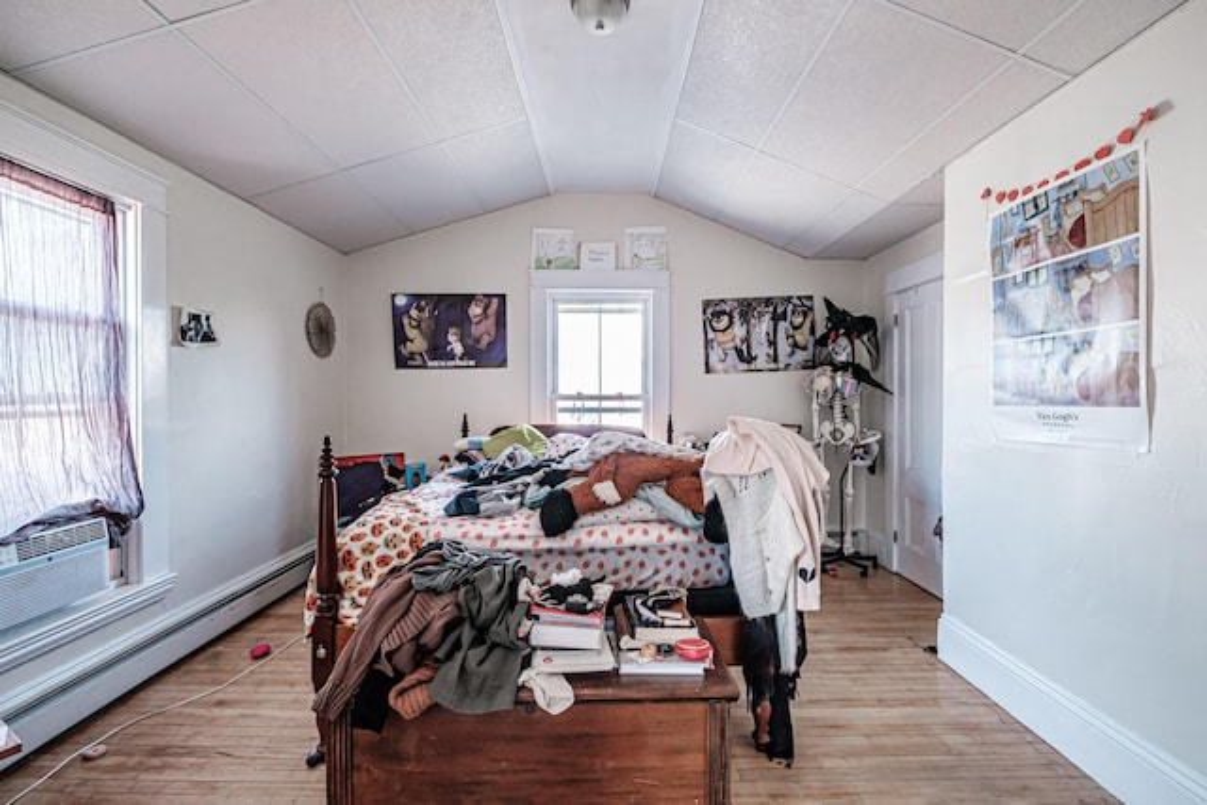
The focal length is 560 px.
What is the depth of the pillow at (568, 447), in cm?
351.0
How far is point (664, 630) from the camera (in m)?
1.549
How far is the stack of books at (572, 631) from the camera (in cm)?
147.8
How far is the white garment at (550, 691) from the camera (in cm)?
137.3
